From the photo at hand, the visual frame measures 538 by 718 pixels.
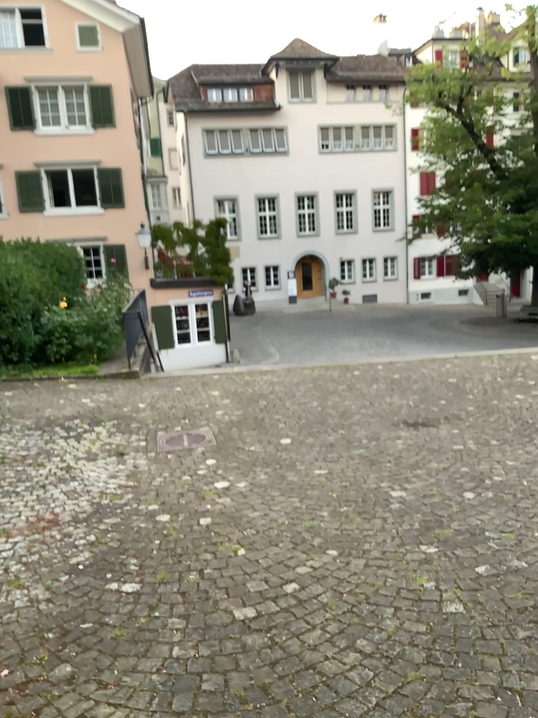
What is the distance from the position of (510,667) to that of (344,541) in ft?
4.27

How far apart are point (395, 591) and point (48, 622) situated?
65.3 inches

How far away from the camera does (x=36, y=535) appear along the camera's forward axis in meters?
3.83

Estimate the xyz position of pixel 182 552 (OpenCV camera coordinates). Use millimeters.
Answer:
(-514, 1143, 3520)

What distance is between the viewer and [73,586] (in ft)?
10.4

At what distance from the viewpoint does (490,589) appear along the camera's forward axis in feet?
9.51

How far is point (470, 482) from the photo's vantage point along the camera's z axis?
4.35 metres

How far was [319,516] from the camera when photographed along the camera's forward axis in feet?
12.9

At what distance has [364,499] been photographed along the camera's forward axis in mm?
4176

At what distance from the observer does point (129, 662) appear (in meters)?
2.51

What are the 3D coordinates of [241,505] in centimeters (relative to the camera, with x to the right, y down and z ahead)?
(-20, 104, 423)

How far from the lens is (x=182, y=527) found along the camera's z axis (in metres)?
3.90

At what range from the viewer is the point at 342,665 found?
2422 mm

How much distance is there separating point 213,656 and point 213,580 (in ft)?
2.11

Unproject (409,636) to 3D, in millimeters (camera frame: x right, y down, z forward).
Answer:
(592, 1191, 2564)
